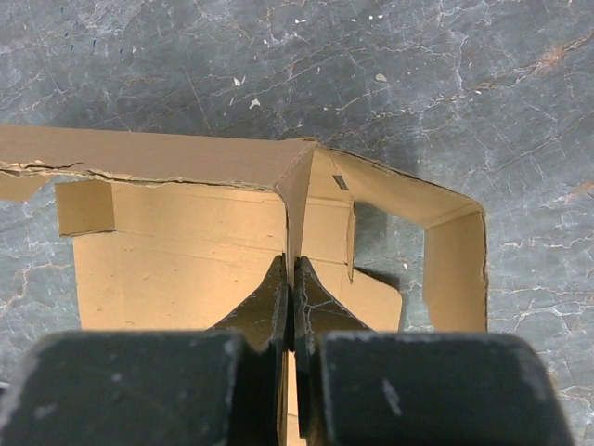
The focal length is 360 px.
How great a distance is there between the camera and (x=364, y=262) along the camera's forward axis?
0.332 metres

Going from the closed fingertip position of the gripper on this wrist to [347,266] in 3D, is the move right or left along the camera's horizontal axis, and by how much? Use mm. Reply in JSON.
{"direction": "right", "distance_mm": 48}

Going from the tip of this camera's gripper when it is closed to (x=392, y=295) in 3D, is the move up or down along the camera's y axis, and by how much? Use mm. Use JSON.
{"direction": "down", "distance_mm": 47}

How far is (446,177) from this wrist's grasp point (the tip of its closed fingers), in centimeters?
20.2

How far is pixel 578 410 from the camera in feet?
1.023

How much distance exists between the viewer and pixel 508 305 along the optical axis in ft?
1.008

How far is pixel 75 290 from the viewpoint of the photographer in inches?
17.12

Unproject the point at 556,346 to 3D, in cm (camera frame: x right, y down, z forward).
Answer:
(22.0, 10.3, 30.4)

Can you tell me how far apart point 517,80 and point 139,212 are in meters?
0.353

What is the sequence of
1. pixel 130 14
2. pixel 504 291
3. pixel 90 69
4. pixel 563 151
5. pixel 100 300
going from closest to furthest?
pixel 563 151 < pixel 504 291 < pixel 130 14 < pixel 90 69 < pixel 100 300

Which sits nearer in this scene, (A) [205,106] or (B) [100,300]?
(A) [205,106]

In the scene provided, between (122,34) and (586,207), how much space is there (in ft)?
1.410

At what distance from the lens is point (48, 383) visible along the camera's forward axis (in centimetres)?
3.2

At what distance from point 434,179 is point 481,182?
3.6 cm

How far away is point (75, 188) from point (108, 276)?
0.326 feet

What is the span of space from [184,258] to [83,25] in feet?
0.817

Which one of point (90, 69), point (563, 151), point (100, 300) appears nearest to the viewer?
point (563, 151)

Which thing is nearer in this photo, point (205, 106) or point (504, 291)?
point (504, 291)

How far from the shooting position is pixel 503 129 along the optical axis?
0.279m

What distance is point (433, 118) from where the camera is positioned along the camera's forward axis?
0.951ft

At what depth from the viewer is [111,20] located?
34.3cm

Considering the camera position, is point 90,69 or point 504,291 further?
point 90,69

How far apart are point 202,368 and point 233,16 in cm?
34.4

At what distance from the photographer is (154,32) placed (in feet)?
1.098

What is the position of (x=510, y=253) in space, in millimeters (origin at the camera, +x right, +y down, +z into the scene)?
(176, 24, 298)

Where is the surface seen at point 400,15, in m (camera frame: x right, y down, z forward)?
(0.081, -0.162, 0.279)

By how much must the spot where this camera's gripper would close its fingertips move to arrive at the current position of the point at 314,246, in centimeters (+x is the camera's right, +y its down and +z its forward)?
(1.8, 0.4, 18.5)
